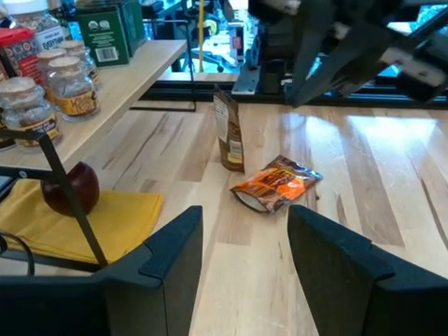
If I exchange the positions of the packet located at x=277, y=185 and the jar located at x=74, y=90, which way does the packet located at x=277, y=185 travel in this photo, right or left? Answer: left
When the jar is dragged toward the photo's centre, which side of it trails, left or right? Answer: left
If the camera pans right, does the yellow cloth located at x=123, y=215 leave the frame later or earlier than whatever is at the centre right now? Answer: earlier
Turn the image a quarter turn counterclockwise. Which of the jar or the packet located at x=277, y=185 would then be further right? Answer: the packet
